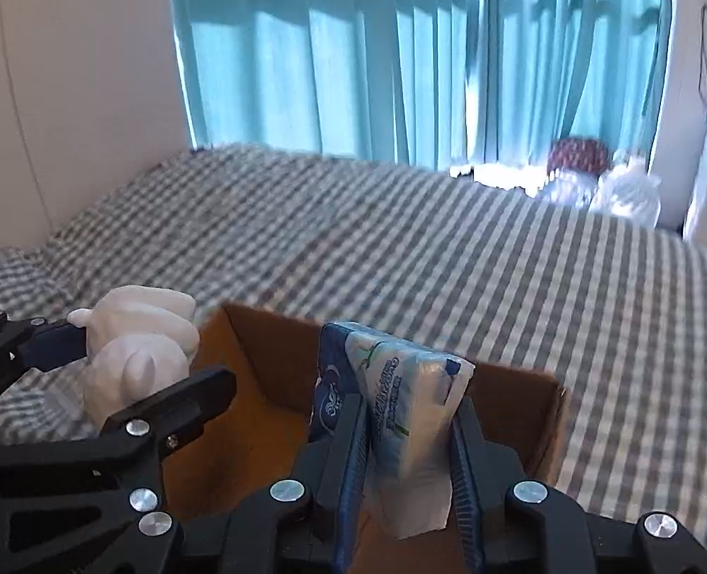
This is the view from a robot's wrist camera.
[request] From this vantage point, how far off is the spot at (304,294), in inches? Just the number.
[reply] 16.5
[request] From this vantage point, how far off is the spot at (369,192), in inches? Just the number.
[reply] 21.3
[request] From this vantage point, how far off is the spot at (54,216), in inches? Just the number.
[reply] 23.4
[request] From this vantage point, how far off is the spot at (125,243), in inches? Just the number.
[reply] 21.4
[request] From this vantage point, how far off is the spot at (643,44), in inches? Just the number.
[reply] 55.6
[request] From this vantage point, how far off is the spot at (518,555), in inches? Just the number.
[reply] 2.3
